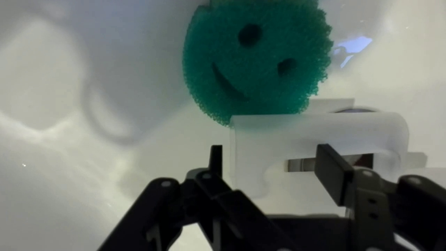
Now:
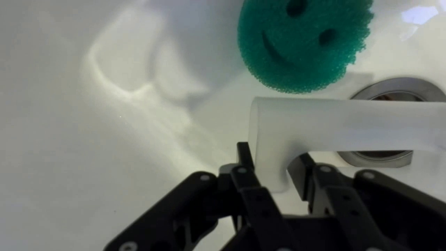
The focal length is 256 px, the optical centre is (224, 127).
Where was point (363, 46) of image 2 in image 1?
[325, 76]
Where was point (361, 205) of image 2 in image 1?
on the gripper
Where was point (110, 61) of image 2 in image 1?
[10, 91]
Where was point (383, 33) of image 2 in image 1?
[341, 62]
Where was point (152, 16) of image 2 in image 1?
[67, 35]
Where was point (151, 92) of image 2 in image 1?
[71, 129]
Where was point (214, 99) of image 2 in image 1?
[155, 136]
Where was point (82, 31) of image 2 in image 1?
out of view
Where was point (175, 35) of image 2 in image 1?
[100, 58]
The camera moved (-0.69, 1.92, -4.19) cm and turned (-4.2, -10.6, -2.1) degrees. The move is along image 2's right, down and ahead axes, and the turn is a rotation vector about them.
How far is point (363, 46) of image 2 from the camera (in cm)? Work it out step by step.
Same point in image 1: (325, 76)
Lens distortion: small
With the camera's turn undone = (325, 76) rotated by (4.2, 10.6, 2.1) degrees = (390, 55)
Disparity in x = 390 - 363 = 27 px
Pixels from centre = 390 - 224 = 166 px
Depth = (focal length * move right - pixels from centre * move ahead) / disparity = (256 * (-0.69) - 166 * (-4.19)) / 27 = (-176.64 - (-695.54)) / 27 = 518.9 / 27 = 19.2 cm
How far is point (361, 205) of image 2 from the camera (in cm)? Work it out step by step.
Same point in image 1: it moves with the camera, so can't triangulate
Depth by eye ~ 9.3 cm
